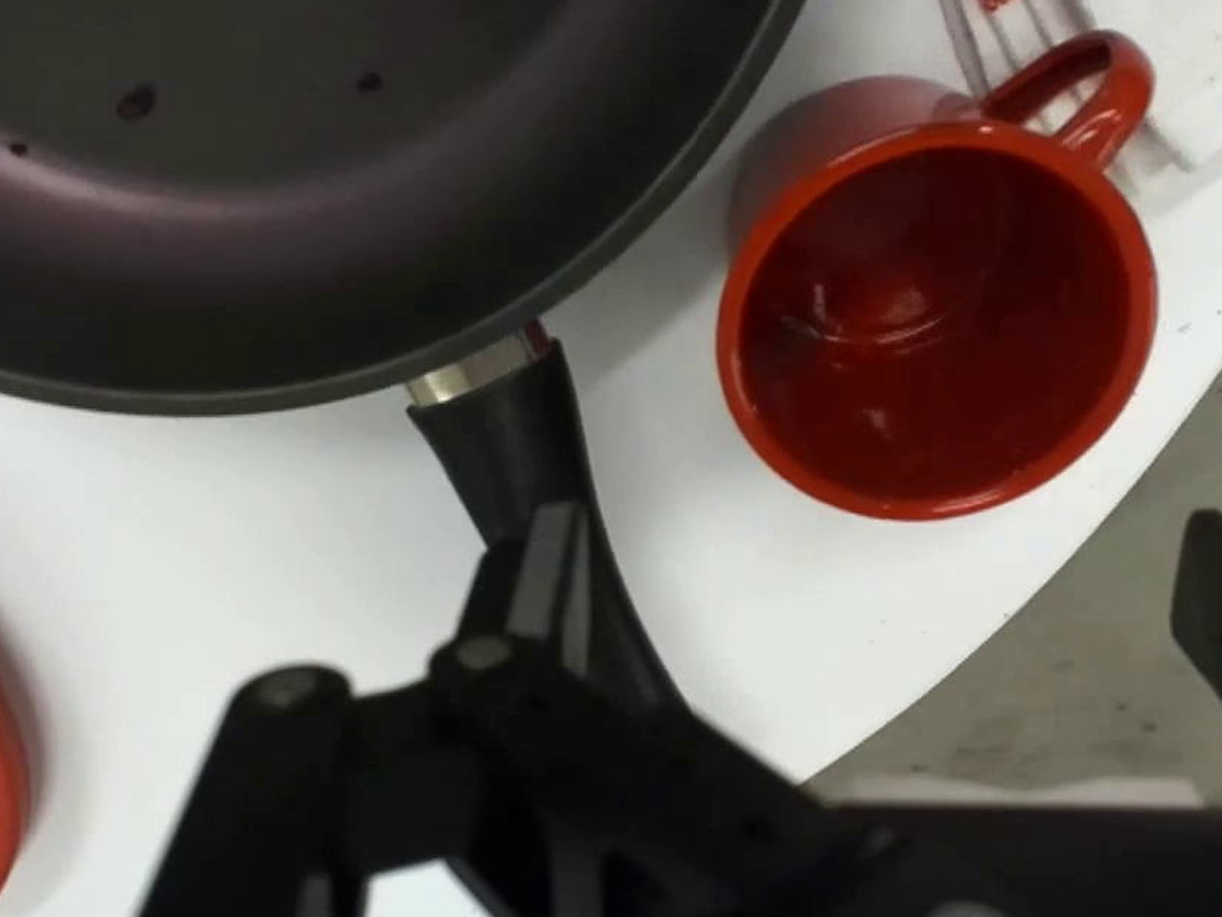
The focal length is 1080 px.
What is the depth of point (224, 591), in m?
0.353
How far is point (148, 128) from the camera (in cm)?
28.2
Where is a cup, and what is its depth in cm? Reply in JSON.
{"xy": [939, 305], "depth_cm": 30.1}
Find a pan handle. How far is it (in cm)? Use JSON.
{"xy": [493, 412], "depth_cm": 26.2}
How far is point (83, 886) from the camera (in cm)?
42.3
